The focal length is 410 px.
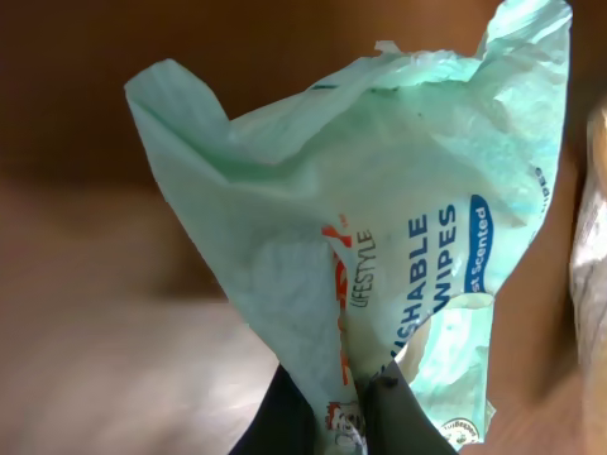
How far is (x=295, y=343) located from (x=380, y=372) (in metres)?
0.02

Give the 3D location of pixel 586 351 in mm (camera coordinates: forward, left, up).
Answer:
(195, -140, -62)

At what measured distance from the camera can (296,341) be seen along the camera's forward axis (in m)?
0.07

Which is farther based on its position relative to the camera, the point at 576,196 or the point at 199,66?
the point at 576,196

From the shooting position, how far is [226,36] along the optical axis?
0.379 ft

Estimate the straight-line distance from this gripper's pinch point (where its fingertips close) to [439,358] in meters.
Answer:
0.06

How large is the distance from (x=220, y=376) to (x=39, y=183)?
0.08 metres

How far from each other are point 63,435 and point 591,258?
0.737 feet

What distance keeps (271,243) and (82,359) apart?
9.2cm

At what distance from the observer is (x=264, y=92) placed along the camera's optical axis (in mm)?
123

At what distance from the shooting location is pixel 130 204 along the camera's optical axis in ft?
0.39

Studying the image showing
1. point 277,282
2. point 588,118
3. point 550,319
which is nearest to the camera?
point 277,282

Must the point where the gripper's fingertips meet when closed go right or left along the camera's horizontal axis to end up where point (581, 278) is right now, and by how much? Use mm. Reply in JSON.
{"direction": "right", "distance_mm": 131}

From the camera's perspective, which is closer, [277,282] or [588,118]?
[277,282]

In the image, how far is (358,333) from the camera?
0.07 meters

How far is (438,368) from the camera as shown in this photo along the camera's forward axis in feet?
0.44

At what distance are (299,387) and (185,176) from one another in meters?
0.04

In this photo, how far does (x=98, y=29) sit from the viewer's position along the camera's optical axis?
0.10 meters

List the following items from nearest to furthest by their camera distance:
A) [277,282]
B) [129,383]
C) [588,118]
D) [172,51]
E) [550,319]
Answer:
[277,282] → [172,51] → [129,383] → [588,118] → [550,319]

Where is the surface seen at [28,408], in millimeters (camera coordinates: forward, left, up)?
(124, 80, -53)

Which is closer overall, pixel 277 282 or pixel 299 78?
pixel 277 282

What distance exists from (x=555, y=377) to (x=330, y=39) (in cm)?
21.6

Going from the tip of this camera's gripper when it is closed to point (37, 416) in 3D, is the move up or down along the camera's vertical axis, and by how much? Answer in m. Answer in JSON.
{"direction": "down", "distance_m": 0.022}

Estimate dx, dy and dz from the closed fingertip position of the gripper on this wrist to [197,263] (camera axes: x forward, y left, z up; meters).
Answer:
(0.036, 0.038, 0.023)

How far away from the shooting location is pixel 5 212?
0.11 m

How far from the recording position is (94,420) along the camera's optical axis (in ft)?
0.43

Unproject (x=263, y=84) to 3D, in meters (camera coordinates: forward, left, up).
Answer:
(0.123, 0.012, 0.043)
